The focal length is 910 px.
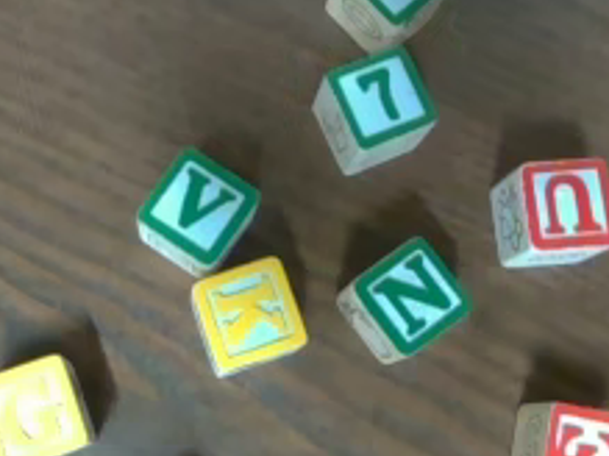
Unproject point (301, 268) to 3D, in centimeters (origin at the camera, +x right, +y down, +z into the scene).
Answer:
(-0.2, 1.5, 32.4)

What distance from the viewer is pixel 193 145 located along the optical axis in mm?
329

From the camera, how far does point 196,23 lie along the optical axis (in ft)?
1.114

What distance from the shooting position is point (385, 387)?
0.318 m

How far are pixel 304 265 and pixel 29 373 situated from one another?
0.104 m

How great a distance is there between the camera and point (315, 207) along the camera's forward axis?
12.97 inches

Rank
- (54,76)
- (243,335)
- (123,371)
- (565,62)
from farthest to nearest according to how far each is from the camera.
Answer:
(565,62) > (54,76) > (123,371) > (243,335)

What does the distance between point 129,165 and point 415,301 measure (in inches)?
4.43

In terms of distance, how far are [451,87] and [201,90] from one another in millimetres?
93

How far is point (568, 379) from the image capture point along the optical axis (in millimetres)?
328

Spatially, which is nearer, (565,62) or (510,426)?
(510,426)

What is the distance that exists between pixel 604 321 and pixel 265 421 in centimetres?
12.7

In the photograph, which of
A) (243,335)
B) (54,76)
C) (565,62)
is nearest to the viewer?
(243,335)

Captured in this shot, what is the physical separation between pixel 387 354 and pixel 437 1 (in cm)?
12.4

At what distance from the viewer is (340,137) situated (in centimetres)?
31.9

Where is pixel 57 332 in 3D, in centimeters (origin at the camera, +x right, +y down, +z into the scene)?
(-8.7, 3.6, 30.6)

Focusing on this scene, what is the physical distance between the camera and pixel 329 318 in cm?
32.1

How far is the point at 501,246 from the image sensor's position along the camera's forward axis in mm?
329

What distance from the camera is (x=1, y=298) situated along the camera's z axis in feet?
1.004

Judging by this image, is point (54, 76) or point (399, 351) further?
point (54, 76)

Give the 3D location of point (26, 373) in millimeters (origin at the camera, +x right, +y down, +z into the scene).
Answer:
(-87, 45, 273)

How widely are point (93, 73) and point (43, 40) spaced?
0.075 feet

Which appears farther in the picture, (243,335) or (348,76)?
(348,76)
